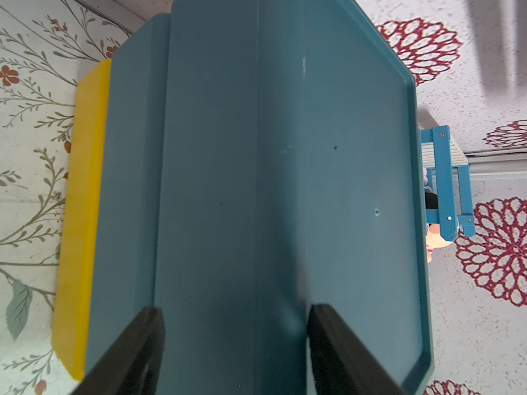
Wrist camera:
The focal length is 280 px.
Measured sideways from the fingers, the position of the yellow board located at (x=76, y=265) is 11 centimeters left.
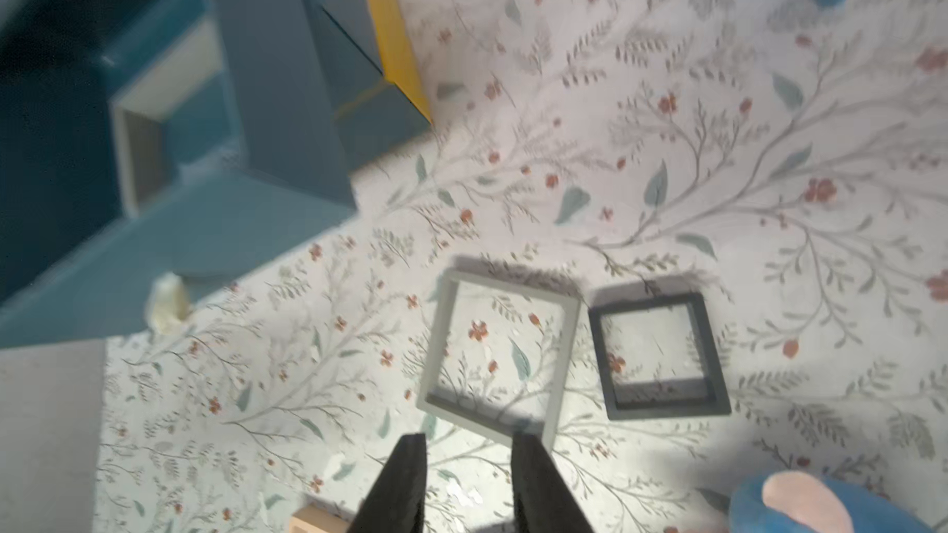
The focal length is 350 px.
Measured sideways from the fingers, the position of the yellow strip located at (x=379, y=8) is 8 centimeters left.
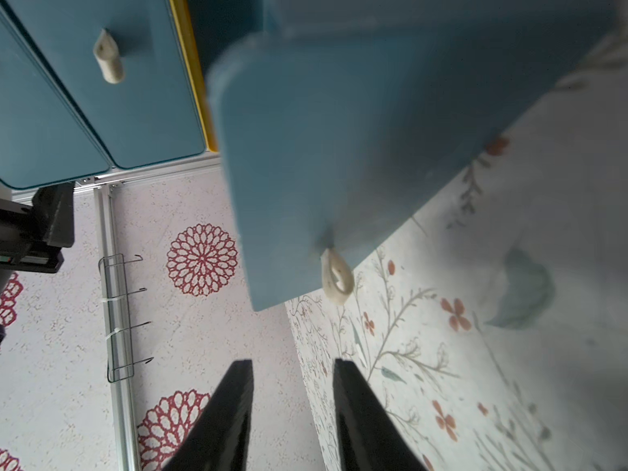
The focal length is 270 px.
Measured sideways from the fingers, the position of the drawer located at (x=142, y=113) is 11 centimeters left.
